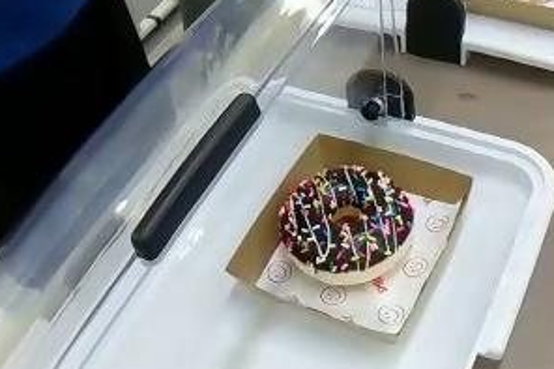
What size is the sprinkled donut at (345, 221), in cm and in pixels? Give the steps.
Actual size: about 8.9 cm
Edge pixels: (302, 269), (390, 181)
Apparent size = sqrt((390 - 302)^2 + (269 - 181)^2) = 124 px
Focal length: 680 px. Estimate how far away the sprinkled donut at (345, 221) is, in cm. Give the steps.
Distance from the camera = focal length * actual size / apparent size = 680 * 8.9 / 124 = 48.8 cm
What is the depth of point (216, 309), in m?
0.475
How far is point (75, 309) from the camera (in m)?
0.266
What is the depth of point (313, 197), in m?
0.478
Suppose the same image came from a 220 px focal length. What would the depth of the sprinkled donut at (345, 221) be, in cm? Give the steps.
Distance from the camera = focal length * actual size / apparent size = 220 * 8.9 / 124 = 15.8 cm
